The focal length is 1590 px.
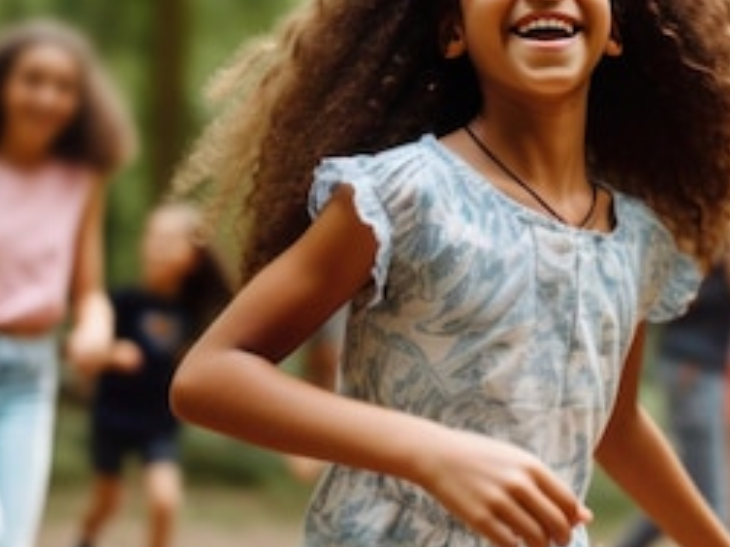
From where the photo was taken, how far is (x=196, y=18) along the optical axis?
70.9ft

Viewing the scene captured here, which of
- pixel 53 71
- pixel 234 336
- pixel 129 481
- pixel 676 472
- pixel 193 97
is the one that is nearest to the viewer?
pixel 234 336

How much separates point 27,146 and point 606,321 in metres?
3.06

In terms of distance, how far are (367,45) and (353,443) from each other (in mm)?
854

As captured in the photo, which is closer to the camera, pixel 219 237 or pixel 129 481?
pixel 219 237

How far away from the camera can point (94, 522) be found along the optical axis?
852cm

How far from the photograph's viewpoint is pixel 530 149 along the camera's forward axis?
2450 mm

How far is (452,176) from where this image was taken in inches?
91.3

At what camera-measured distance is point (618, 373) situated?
2.48m

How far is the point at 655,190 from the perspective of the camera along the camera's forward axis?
275 cm

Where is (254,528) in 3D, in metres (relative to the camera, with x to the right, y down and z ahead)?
(-0.80, 1.84, 11.57)

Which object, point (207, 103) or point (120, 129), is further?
point (120, 129)

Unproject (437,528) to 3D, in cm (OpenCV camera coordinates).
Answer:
(10, 36, 224)

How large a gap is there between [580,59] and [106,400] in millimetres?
6527

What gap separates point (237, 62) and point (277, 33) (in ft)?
0.44

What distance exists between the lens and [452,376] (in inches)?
90.6

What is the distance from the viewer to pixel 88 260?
17.2 feet

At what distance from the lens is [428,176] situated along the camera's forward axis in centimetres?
229

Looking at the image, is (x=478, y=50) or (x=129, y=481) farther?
(x=129, y=481)

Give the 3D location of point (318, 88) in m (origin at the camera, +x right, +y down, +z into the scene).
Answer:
(-0.08, -0.31, 2.64)

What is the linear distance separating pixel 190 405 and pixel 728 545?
38.6 inches

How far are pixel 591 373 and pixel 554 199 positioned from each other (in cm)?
28

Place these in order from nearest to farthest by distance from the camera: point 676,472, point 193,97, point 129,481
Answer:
point 676,472 < point 129,481 < point 193,97
